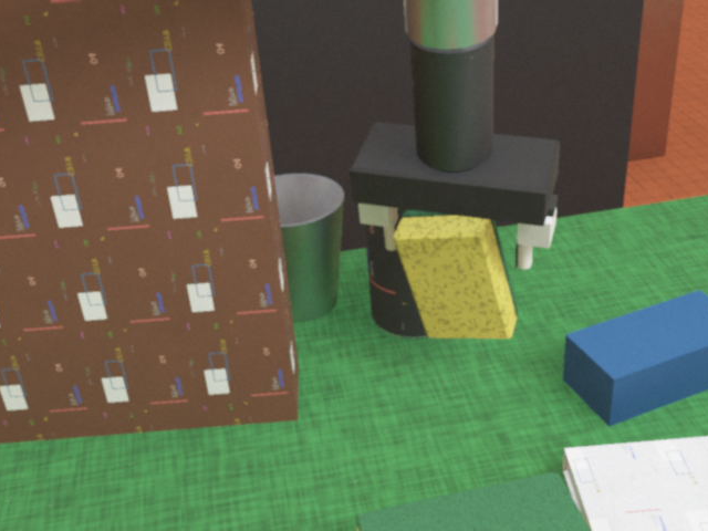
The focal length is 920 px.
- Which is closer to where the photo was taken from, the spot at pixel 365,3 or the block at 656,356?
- the block at 656,356
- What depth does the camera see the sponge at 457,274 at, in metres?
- 0.539 metres
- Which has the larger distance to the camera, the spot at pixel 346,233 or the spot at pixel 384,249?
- the spot at pixel 346,233
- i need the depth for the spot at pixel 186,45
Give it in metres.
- 0.459 metres
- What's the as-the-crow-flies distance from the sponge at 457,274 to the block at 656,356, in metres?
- 0.138 metres
